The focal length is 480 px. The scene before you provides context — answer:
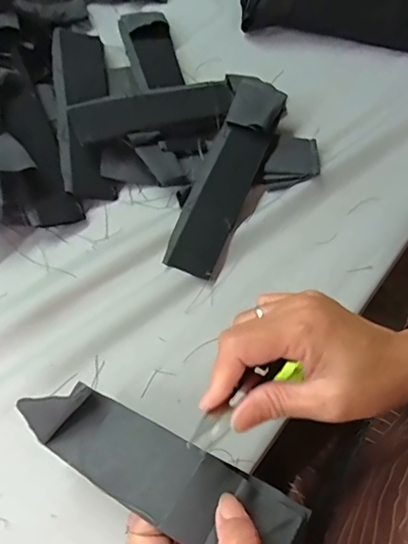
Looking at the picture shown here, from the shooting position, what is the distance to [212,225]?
0.415 m

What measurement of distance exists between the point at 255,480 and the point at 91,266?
23.9 centimetres

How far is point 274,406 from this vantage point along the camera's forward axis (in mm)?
246

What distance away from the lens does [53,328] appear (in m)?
0.401

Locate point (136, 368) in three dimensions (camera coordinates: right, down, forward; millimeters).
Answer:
(-52, 79, 385)

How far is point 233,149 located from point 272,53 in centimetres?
15.7

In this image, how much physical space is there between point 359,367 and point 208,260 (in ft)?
0.640

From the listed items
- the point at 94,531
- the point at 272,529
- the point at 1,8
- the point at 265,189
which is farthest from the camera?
the point at 1,8

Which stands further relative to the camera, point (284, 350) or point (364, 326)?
point (364, 326)

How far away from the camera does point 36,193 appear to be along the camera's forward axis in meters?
0.438

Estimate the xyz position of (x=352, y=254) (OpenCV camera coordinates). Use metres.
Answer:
(0.135, -0.015, 0.425)

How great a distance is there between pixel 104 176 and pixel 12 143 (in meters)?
0.074

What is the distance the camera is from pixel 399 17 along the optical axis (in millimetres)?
518

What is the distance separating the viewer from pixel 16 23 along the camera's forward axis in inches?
19.64

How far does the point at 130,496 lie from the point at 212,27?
19.30 inches

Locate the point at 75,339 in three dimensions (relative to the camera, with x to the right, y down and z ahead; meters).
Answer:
(-0.101, 0.056, 0.397)

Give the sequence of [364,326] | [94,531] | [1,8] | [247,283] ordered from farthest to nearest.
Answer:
[1,8]
[247,283]
[94,531]
[364,326]

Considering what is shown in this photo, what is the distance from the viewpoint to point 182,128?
18.49 inches

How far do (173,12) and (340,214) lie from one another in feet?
0.996

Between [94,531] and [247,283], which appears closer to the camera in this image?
[94,531]

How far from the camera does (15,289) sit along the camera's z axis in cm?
42.4

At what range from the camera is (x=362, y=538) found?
12.05 inches

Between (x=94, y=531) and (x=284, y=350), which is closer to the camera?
(x=284, y=350)
